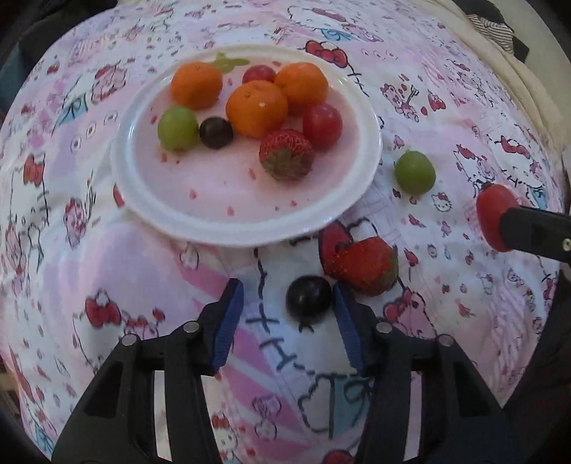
distance camera to the dark grape at (309, 295): 4.3 in
distance the dark grape at (309, 295) to the surface at (267, 172): 3.3 in
which farther the surface at (225, 307) or the surface at (444, 292): the surface at (444, 292)
nearer to lens (the surface at (285, 373) / the surface at (228, 50)): the surface at (285, 373)
the surface at (267, 172) depth value: 5.7 in
the surface at (204, 84) or the surface at (129, 293) farther away: the surface at (204, 84)
Euclidean the surface at (225, 307)–the surface at (444, 292): 5.7 in
